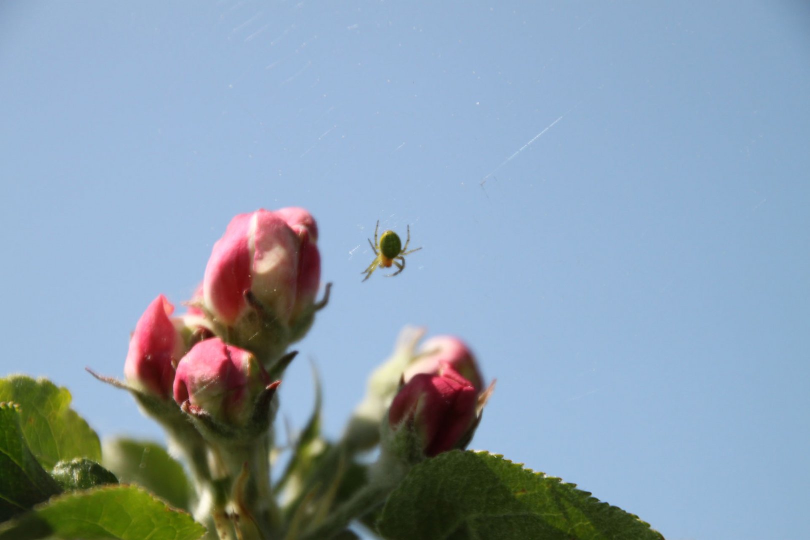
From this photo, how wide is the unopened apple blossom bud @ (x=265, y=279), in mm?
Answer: 12 mm.
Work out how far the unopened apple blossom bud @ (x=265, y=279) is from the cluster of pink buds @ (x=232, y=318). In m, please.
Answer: 0.006 m.
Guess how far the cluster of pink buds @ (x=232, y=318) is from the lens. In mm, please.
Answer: 143 mm.
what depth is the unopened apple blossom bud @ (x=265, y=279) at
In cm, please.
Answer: 14.2 cm.
